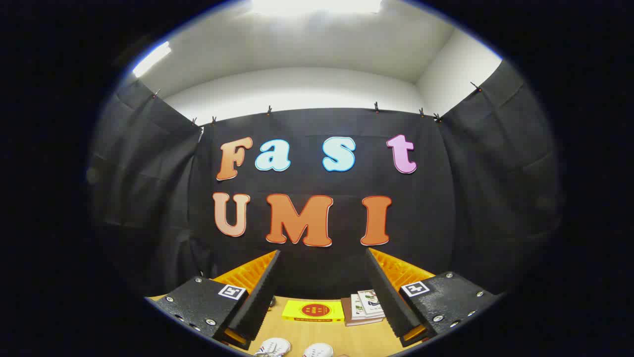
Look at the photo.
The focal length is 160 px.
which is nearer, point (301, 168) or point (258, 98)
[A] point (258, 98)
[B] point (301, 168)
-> B
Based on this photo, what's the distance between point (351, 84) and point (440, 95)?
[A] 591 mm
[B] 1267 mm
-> B
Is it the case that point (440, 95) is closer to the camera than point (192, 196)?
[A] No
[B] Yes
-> A
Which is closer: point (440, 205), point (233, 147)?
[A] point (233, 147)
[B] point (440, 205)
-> B
